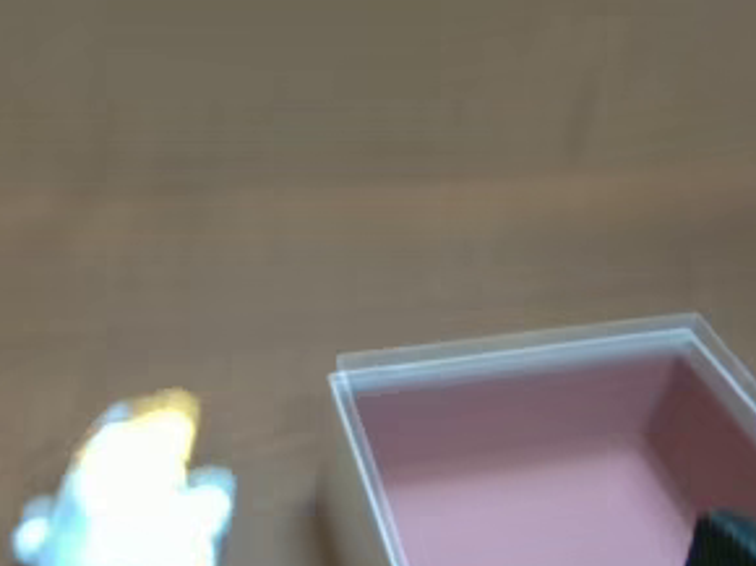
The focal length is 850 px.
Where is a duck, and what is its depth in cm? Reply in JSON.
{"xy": [121, 538], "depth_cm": 35.3}
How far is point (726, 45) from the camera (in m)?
0.688
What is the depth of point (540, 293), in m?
0.589
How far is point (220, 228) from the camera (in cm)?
63.9
